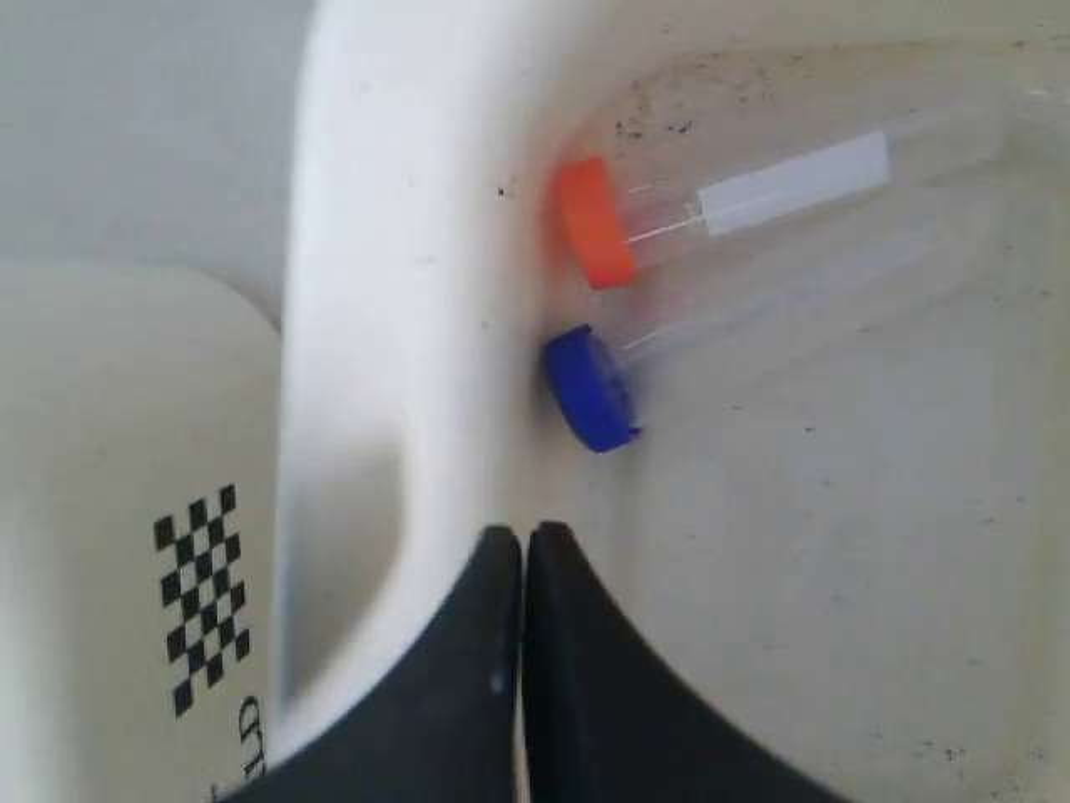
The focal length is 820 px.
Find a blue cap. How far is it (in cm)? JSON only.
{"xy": [589, 385], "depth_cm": 20.7}
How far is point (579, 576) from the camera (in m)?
0.101
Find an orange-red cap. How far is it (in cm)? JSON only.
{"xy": [585, 199], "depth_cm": 20.2}
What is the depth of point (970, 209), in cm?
20.8
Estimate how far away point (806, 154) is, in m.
0.213
